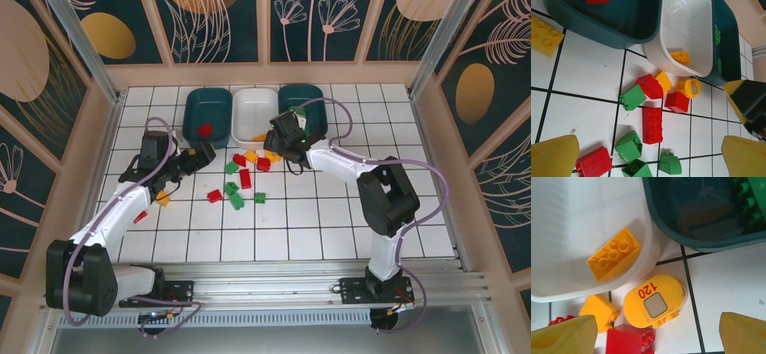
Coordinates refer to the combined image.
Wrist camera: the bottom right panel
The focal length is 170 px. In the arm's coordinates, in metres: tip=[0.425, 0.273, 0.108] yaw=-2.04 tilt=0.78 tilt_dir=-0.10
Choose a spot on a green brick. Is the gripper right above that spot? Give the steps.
Green brick: at (763, 192)
Where the gripper would land: (686, 313)
Offset right in the image ≈ 0.078 m
Offset up in the image ≈ 0.100 m
Image right, in the arm's axes = (cos(yaw), sin(yaw)) = (cos(-2.04), sin(-2.04)) = (-0.452, -0.892)
Image up, in the arm's axes = (-sin(yaw), cos(yaw)) = (0.892, -0.452)
Move = offset right × image right + offset up × image up = 0.078 × (-0.452, -0.892) + 0.100 × (0.892, -0.452) = (0.054, -0.115) m
Goal = tip + move = (0.425, 0.273) + (0.054, -0.115) = (0.479, 0.158) m
Length of the move = √(0.054² + (-0.115)²) = 0.127 m
Lined up (within 0.02 m)? 0.127 ≥ 0.02, so no
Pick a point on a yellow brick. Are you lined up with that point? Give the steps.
Yellow brick: at (614, 260)
Where the gripper would land: (686, 313)
Offset right in the image ≈ -0.074 m
Offset up in the image ≈ 0.059 m
Image right, in the arm's axes = (cos(yaw), sin(yaw)) = (cos(-2.04), sin(-2.04)) = (-0.452, -0.892)
Image up, in the arm's axes = (-sin(yaw), cos(yaw)) = (0.892, -0.452)
Move = offset right × image right + offset up × image up = -0.074 × (-0.452, -0.892) + 0.059 × (0.892, -0.452) = (0.086, 0.039) m
Goal = tip + move = (0.425, 0.273) + (0.086, 0.039) = (0.511, 0.312) m
Length of the move = √(0.086² + 0.039²) = 0.094 m
Lined up (within 0.02 m)? 0.094 ≥ 0.02, so no
